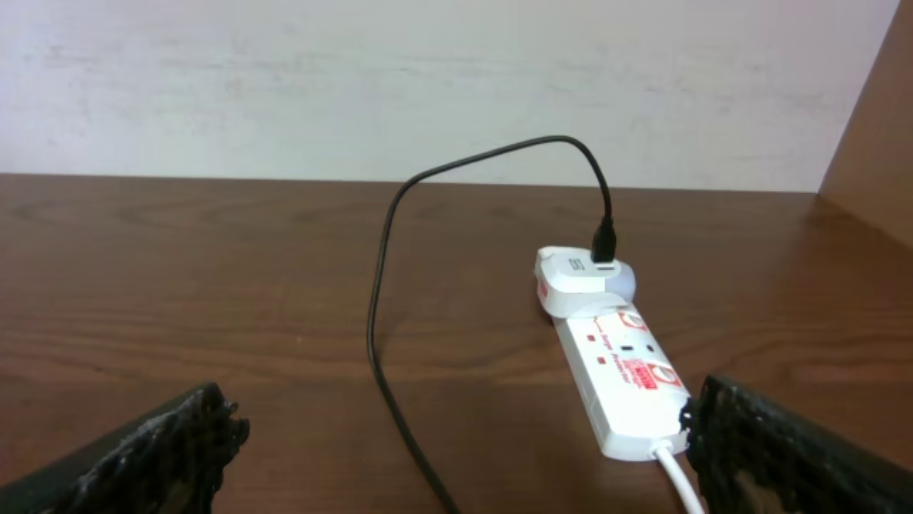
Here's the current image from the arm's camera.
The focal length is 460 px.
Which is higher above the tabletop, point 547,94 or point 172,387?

point 547,94

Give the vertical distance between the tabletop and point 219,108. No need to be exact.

9cm

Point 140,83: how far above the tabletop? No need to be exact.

12cm

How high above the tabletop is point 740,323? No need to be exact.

0cm

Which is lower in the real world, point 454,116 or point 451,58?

point 454,116

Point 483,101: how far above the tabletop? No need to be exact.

11cm

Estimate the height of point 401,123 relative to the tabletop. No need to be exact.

8cm

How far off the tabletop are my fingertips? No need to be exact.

16cm

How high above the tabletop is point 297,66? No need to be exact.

14cm

